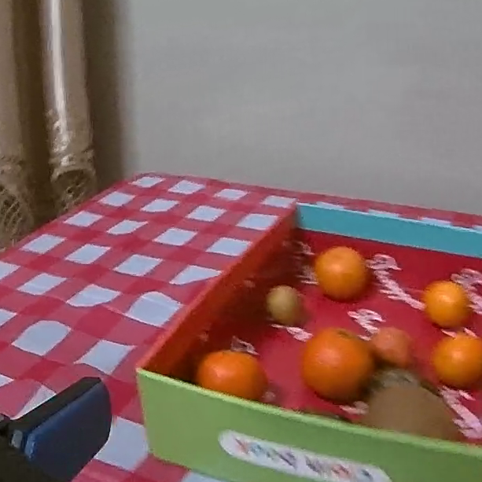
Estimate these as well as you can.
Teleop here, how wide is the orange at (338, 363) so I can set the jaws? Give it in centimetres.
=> about 4.0 centimeters
